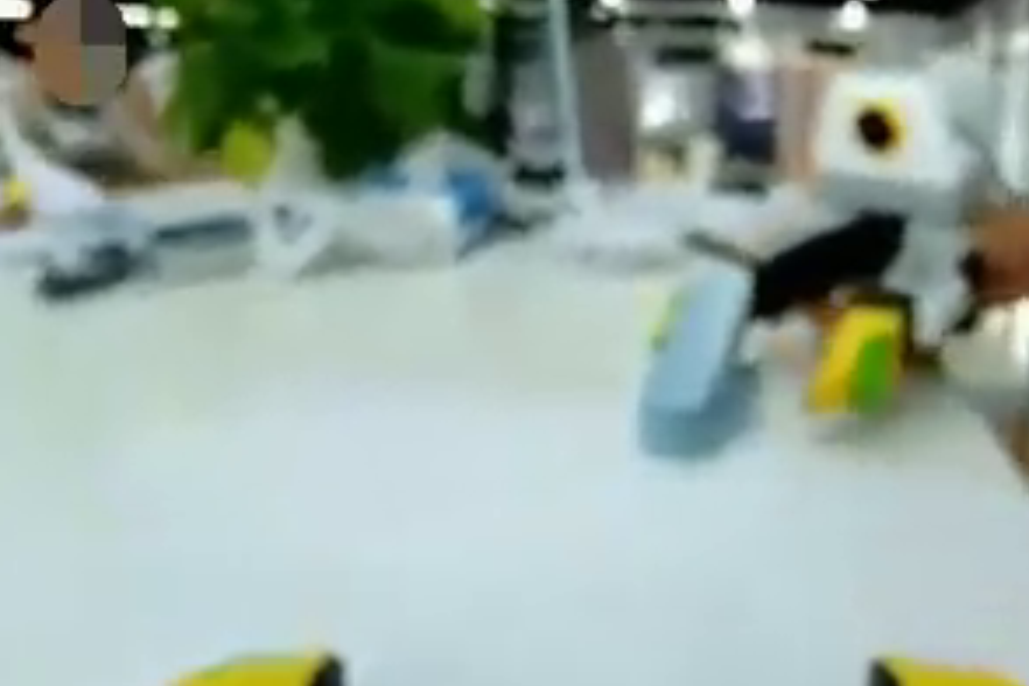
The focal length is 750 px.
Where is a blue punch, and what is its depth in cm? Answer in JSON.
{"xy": [698, 390], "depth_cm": 22.0}
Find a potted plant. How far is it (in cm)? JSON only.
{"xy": [341, 50], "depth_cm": 49.4}
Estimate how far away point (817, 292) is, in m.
0.33
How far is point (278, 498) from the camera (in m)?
0.20
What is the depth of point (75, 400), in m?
0.25
